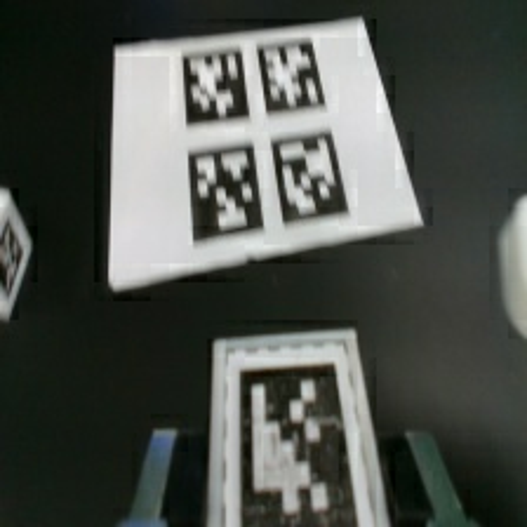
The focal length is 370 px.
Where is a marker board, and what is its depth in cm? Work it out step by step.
Position in the image: (255, 147)
Edges: (111, 170), (389, 109)
Span in pixels = √((389 - 111)² + (170 - 109)²) = 285 px
Physical span ≈ 21.1 cm
Depth = focal length · physical span / span in pixels = 370 · 21.1 / 285 = 27.4 cm
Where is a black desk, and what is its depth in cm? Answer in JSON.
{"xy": [59, 354], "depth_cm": 21.3}
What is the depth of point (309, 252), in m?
0.247
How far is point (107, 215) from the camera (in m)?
0.246
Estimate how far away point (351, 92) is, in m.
0.301
